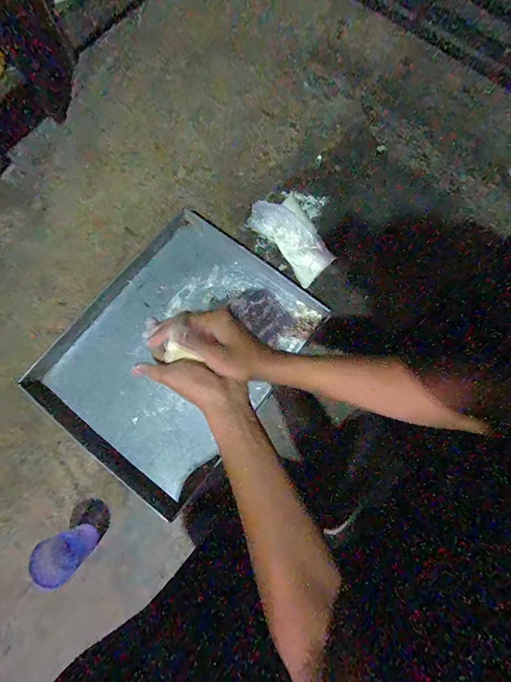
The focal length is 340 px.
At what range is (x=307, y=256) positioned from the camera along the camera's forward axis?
74.1cm

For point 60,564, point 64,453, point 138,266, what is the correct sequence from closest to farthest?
point 60,564 < point 64,453 < point 138,266

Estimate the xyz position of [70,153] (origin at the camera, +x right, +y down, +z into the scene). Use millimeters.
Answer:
(-454, -458, 835)

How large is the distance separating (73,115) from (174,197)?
11.93 inches

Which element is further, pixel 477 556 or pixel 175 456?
pixel 175 456

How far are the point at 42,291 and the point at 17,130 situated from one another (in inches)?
14.66

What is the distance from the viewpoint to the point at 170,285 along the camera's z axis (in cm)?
78.1

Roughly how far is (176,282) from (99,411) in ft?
1.061

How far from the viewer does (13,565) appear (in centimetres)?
63.9

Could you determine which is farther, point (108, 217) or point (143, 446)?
point (108, 217)

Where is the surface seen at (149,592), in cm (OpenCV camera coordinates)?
(-19.8, 46.9, 63.6)

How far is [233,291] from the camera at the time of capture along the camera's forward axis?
0.774 metres

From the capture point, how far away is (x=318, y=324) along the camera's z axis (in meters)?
0.737

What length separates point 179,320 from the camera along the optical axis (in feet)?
1.271

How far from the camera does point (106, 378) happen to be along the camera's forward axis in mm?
717

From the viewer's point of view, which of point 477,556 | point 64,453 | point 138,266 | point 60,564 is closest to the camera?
point 477,556

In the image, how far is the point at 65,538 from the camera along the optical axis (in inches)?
24.71

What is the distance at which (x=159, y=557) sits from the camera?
658 millimetres

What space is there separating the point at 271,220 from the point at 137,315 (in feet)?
1.196

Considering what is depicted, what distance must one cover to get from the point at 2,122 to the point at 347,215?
0.806m

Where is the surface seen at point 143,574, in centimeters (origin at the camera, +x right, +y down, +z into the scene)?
(-21.1, 44.0, 64.2)

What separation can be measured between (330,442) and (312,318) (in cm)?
38.4

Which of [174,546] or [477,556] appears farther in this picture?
[174,546]
